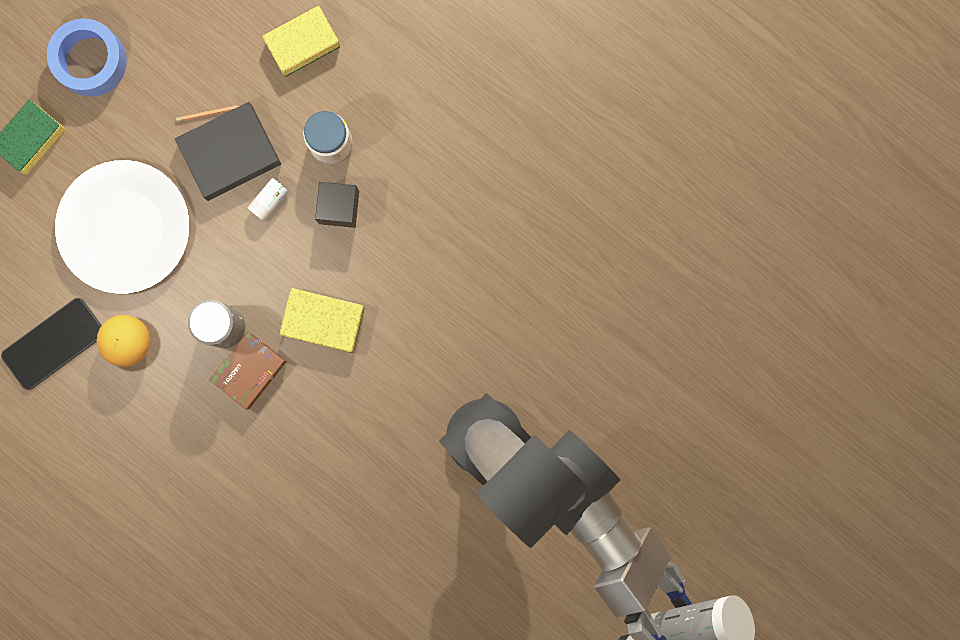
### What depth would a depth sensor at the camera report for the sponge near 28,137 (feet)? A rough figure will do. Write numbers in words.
Seven feet.

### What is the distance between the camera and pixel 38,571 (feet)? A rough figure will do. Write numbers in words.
Seven feet.

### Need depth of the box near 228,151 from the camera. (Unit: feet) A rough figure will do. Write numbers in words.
Seven feet.

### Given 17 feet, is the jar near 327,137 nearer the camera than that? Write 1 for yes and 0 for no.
1

